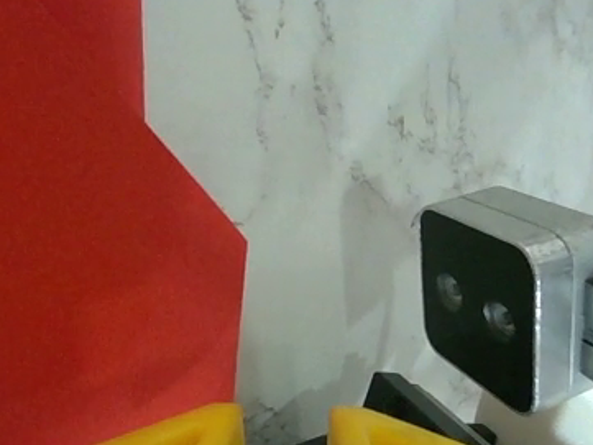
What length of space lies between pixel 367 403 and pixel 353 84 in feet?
0.311

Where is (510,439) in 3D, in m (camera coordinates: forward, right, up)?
(0.160, 0.053, -0.054)

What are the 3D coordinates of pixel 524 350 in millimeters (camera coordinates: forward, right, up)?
(136, 48, -27)

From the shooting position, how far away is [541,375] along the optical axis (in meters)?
0.134

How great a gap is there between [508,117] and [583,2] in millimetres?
183

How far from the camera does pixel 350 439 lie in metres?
0.077

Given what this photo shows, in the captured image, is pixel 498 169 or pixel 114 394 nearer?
pixel 114 394

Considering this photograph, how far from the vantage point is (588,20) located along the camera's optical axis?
1.589 ft

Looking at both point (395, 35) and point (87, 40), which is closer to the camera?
point (87, 40)

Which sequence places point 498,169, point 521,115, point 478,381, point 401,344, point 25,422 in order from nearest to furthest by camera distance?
point 25,422
point 478,381
point 401,344
point 498,169
point 521,115

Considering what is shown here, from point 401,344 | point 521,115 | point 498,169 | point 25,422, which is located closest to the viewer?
point 25,422

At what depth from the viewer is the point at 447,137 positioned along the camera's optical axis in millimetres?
261

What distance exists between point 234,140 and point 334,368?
0.093m

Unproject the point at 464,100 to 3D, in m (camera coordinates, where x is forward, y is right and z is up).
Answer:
(0.271, 0.070, 0.051)

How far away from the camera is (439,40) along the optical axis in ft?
0.780

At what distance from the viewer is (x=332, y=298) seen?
19.7cm

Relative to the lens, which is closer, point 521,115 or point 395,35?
point 395,35

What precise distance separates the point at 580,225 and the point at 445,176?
134 mm

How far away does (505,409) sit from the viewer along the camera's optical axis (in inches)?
6.35

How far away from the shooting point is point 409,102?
0.732 feet

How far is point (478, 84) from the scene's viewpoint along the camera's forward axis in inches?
11.22

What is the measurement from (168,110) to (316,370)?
3.97 inches
